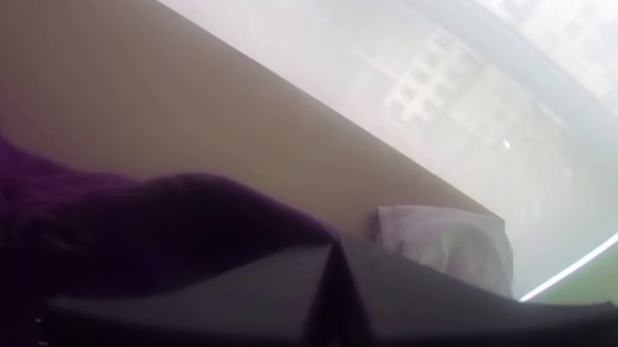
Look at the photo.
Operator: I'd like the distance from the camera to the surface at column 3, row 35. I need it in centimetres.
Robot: ~41.2 centimetres
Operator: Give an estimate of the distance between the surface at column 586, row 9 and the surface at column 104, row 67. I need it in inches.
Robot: ~27.8 inches
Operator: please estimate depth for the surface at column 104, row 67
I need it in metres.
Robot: ~0.462 metres
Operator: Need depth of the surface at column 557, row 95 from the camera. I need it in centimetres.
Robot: ~62.0 centimetres
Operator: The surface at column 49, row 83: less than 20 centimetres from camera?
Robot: No
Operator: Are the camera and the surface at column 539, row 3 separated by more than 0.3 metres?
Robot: Yes
